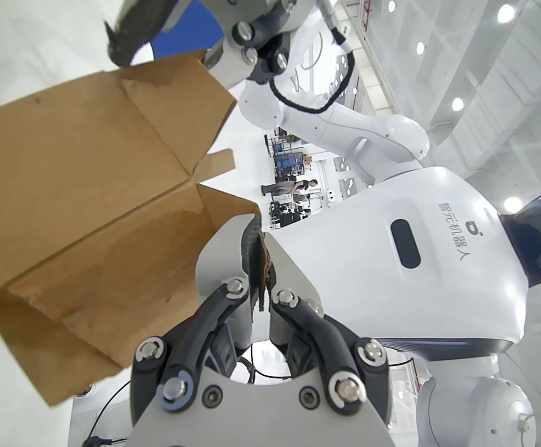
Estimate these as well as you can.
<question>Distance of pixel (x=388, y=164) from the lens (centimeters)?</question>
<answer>Depth: 43.3 cm.</answer>
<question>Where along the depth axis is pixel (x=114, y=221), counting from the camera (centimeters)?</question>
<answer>I'd say 10.2 cm.</answer>
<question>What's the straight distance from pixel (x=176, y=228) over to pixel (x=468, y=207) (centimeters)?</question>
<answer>~36.5 cm</answer>
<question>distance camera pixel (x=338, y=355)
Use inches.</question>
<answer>Close to 2.5 in.</answer>
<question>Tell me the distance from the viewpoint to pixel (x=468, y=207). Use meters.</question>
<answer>Around 0.303 m.</answer>
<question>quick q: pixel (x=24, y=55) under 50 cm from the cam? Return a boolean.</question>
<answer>True</answer>
